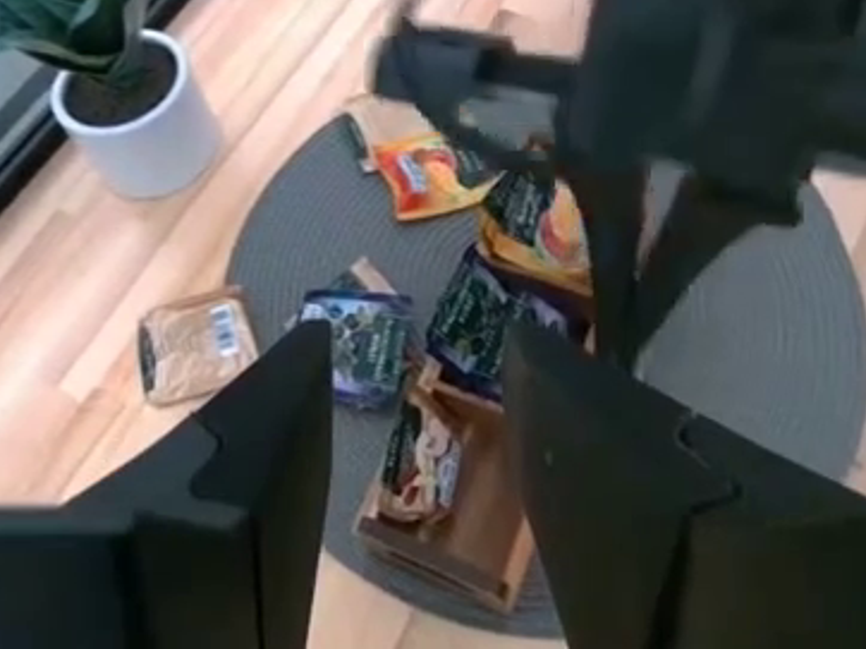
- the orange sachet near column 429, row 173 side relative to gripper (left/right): Right
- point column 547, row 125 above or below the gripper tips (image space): Above
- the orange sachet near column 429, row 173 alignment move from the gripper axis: 4.0 cm to the right, then 8.8 cm down
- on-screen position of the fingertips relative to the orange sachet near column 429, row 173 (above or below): Below
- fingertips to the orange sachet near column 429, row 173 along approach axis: 39.7 cm
